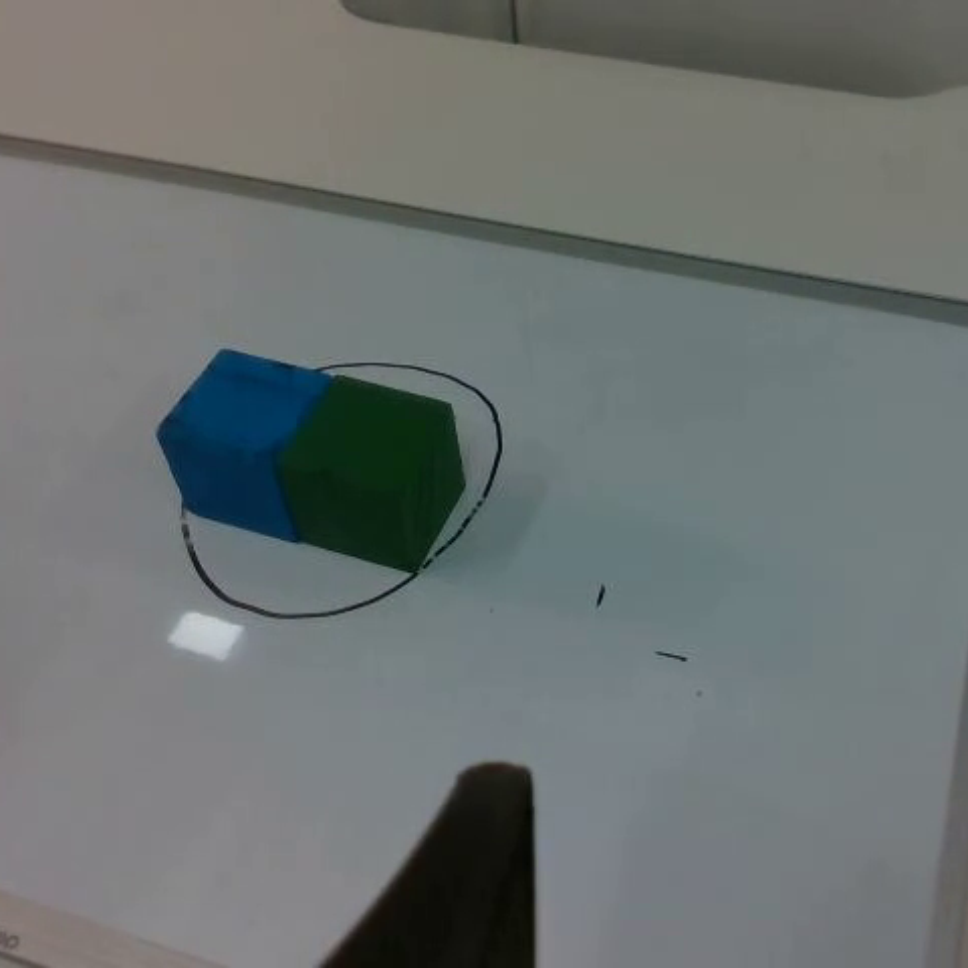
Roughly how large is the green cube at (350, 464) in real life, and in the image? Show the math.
True size ≈ 7.0 cm
Edge pixels: (286, 447), (458, 495)
Apparent size = √((458 − 286)² + (495 − 447)²) = 179 px
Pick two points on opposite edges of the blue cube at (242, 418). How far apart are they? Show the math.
True size ≈ 6.4 cm
Edge pixels: (218, 518), (258, 358)
Apparent size = √((258 − 218)² + (518 − 358)²) = 165 px
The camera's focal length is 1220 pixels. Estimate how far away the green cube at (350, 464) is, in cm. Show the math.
Distance = focal length × true size / apparent size = 1220 × 7.0 / 179 = 47.7 cm
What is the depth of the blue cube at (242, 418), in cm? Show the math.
Distance = focal length × true size / apparent size = 1220 × 6.4 / 165 = 47.3 cm
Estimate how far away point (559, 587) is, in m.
0.462
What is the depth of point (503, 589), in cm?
46.2
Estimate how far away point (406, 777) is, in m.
0.410
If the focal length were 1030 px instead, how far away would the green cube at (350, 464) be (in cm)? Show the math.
Distance = focal length × true size / apparent size = 1030 × 7.0 / 179 = 40.3 cm
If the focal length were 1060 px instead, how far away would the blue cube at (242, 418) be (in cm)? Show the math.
Distance = focal length × true size / apparent size = 1060 × 6.4 / 165 = 41.1 cm
